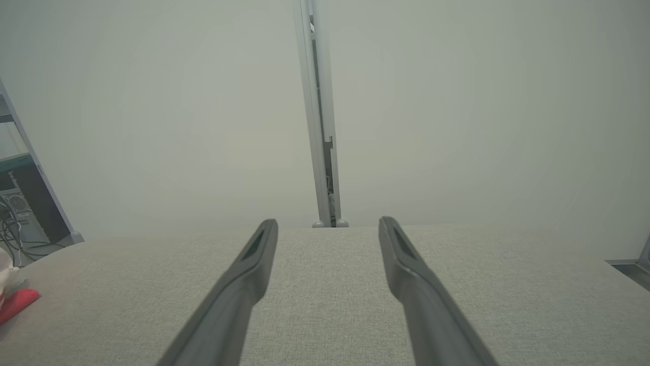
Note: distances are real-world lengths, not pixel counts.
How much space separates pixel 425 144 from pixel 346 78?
268mm

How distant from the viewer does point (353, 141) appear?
2.253 ft

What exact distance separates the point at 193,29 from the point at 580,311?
2.932ft

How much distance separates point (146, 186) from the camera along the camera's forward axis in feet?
2.606

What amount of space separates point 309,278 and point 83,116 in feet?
2.896

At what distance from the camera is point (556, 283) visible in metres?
0.293

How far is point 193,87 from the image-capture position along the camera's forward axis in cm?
67.0

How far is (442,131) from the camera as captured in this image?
2.118ft

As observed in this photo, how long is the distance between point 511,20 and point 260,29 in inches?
22.87

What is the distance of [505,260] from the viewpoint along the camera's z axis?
34.4 centimetres

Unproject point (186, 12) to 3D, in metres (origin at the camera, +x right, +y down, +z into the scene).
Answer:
(-0.343, -0.472, 0.601)

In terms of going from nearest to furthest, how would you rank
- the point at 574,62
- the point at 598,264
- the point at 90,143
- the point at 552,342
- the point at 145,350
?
the point at 552,342 < the point at 145,350 < the point at 598,264 < the point at 574,62 < the point at 90,143

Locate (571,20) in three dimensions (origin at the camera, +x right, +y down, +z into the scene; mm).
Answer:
(550, -410, 520)

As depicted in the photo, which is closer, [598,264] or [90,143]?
[598,264]

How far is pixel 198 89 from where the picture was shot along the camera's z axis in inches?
26.40

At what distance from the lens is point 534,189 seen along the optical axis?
0.665 metres

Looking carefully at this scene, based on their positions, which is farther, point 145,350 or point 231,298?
point 145,350

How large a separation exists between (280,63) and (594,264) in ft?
2.346

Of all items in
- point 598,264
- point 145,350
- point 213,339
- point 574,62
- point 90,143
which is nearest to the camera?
point 213,339

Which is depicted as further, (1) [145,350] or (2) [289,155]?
(2) [289,155]

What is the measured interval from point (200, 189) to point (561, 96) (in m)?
1.003

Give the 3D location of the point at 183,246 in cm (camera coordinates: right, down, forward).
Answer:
(-26.8, 8.1, 46.9)

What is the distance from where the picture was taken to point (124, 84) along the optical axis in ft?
2.229
